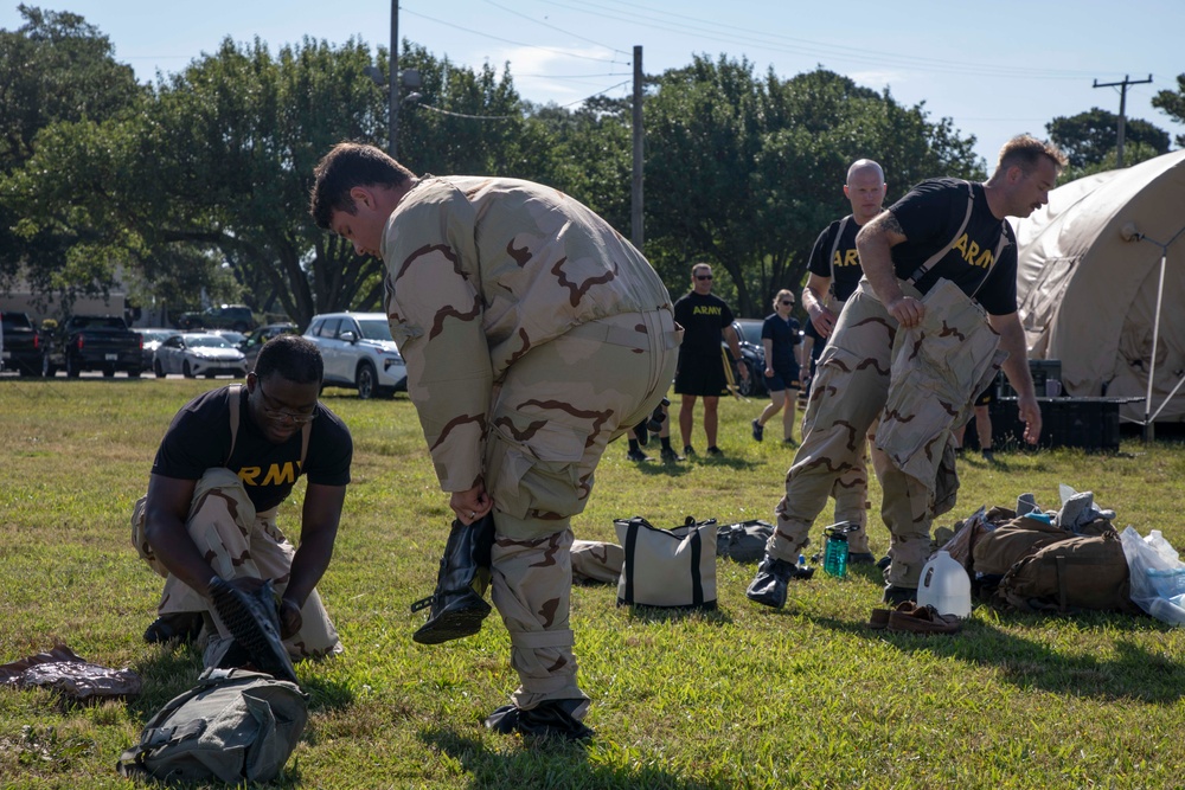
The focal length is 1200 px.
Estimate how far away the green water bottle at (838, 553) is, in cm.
635.5
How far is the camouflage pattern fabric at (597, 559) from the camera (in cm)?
597.3
